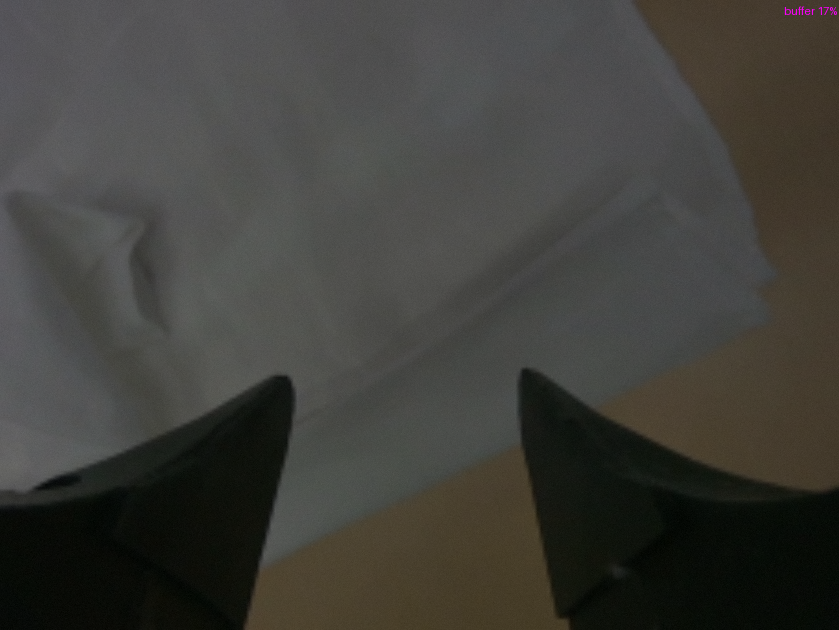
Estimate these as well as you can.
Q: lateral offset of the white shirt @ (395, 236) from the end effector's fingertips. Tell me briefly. Something like 0.7 cm to the left.
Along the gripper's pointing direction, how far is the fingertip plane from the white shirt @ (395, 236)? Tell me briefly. Around 10.5 cm to go.
